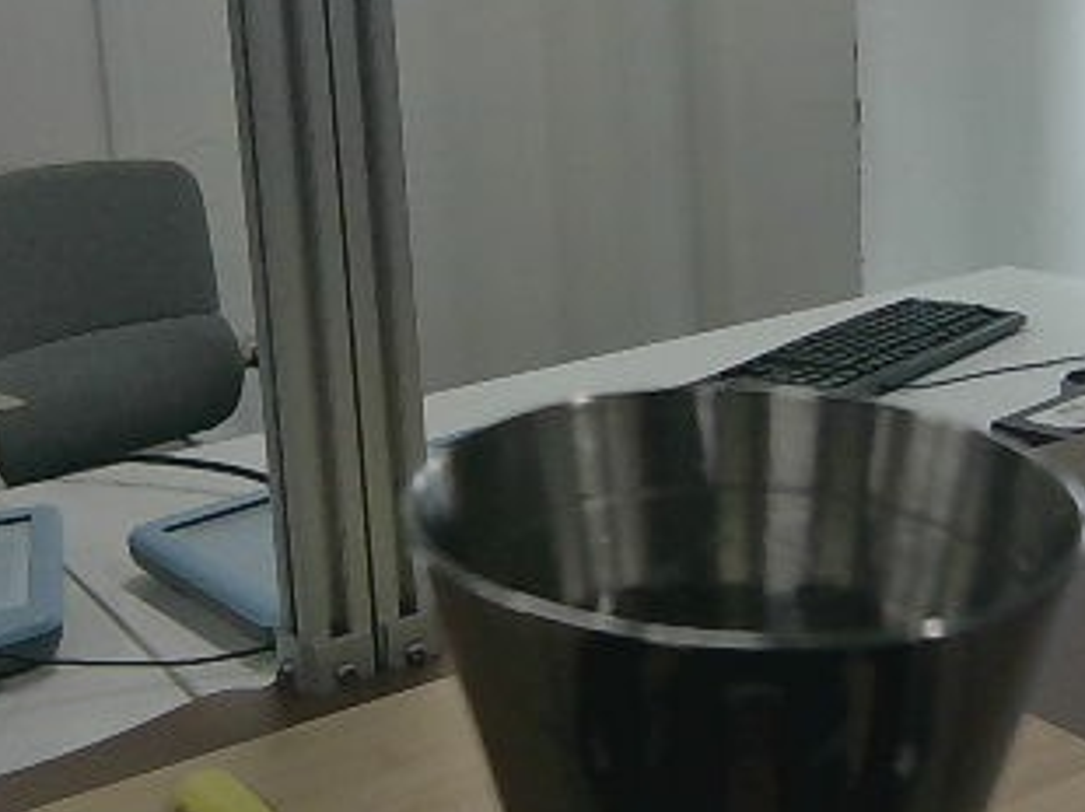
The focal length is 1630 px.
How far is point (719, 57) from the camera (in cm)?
271.2
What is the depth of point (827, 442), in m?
0.148
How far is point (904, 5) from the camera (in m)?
2.562
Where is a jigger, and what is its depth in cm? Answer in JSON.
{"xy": [701, 659], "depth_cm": 9.6}
